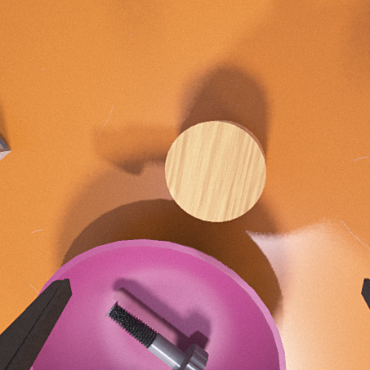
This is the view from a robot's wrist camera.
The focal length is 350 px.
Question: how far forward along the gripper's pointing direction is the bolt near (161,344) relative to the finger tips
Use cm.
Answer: About 4.6 centimetres

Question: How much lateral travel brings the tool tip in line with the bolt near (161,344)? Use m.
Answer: Left: 0.032 metres

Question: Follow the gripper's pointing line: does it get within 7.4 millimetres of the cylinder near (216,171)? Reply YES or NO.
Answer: NO

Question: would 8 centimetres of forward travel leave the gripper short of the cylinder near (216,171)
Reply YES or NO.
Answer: NO

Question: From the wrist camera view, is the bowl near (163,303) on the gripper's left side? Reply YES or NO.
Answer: YES

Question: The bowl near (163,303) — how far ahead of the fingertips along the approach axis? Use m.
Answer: About 0.064 metres

